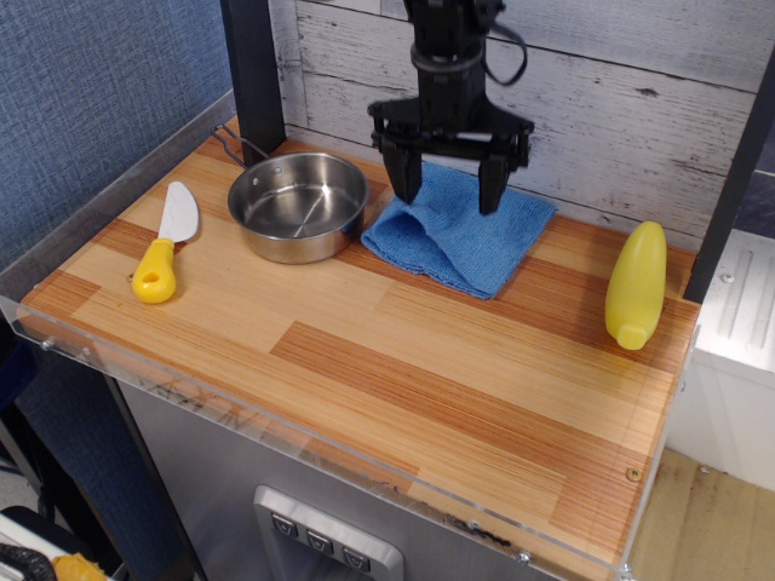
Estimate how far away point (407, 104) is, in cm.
45.0
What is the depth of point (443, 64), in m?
0.395
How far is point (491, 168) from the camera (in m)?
0.440
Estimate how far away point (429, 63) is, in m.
0.397
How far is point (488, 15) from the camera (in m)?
0.387
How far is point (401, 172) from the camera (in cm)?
46.8
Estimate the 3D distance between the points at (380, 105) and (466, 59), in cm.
7.4
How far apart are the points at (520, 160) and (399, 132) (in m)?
0.076
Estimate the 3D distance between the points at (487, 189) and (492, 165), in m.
0.020
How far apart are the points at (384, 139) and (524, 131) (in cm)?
8.7
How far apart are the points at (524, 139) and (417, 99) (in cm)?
7.2
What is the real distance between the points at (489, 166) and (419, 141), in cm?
4.8
